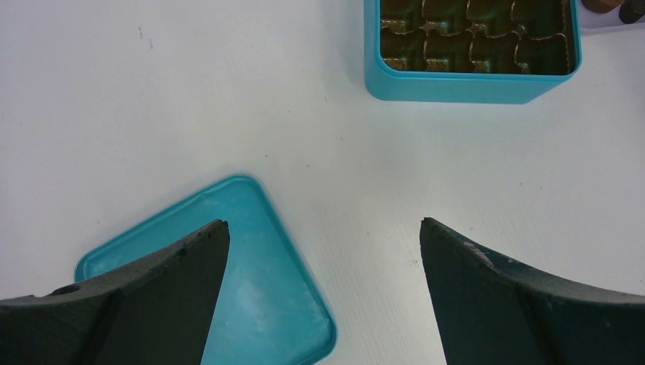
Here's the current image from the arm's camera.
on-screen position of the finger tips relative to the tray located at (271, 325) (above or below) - above
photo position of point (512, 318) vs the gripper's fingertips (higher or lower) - lower
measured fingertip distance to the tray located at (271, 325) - 7.6 in
